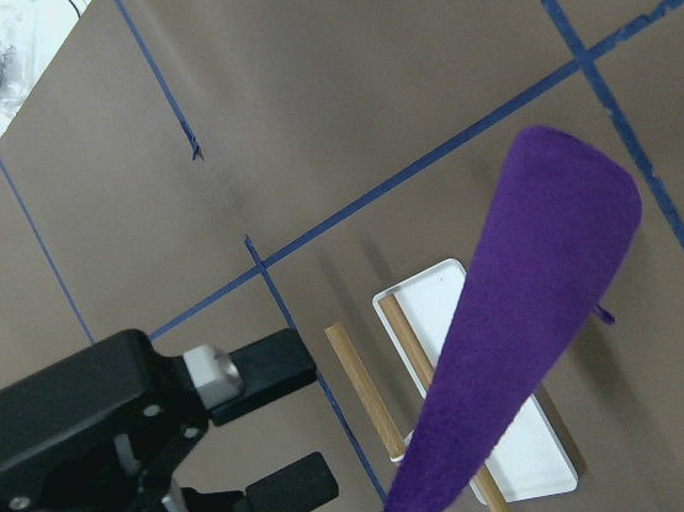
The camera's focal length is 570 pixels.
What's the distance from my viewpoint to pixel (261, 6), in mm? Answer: 588 millimetres
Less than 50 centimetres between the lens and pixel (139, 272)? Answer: no
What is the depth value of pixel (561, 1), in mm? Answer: 443 millimetres
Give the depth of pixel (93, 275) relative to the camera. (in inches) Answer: 34.2 inches
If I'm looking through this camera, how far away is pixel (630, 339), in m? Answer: 0.475 metres
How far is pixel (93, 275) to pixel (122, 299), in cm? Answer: 6.9 centimetres
